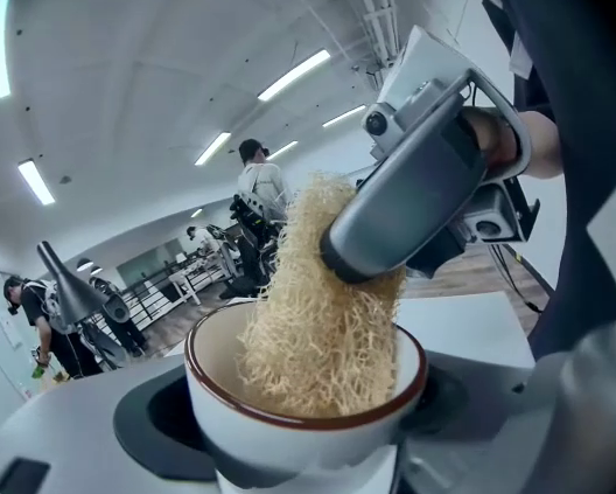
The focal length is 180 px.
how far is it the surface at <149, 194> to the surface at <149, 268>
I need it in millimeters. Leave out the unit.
1896
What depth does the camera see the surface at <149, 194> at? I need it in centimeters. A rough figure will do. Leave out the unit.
337
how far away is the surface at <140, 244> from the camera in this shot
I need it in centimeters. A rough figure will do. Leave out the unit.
348
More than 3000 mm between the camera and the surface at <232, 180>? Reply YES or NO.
YES
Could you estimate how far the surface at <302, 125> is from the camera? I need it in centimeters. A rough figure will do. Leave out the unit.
512
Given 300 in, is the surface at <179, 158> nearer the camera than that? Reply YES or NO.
YES
